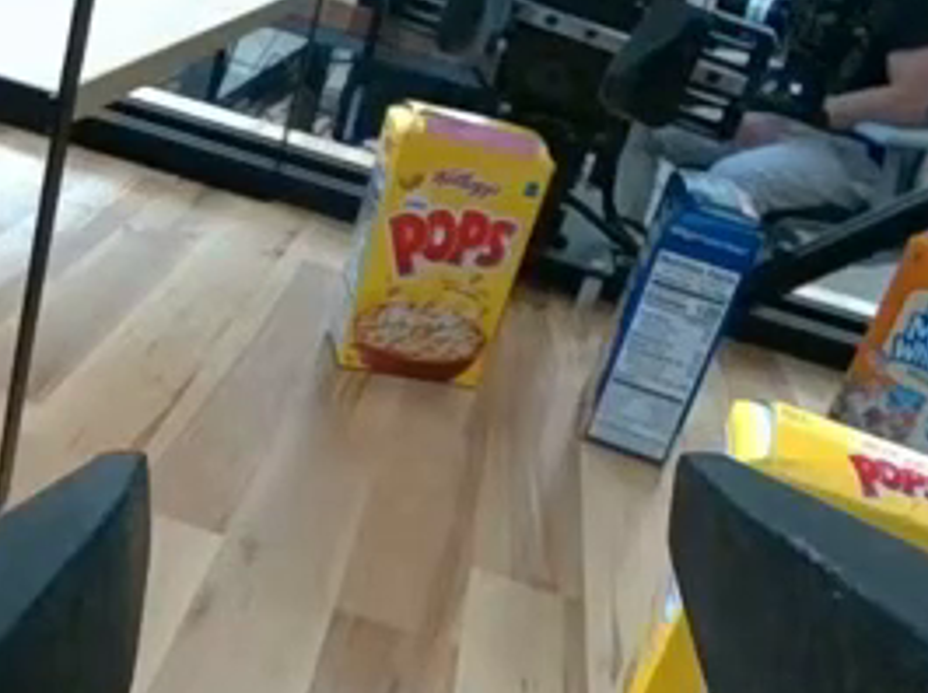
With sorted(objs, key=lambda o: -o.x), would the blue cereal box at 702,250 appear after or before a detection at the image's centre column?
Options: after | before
before
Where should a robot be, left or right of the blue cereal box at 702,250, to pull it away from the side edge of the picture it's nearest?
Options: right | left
left
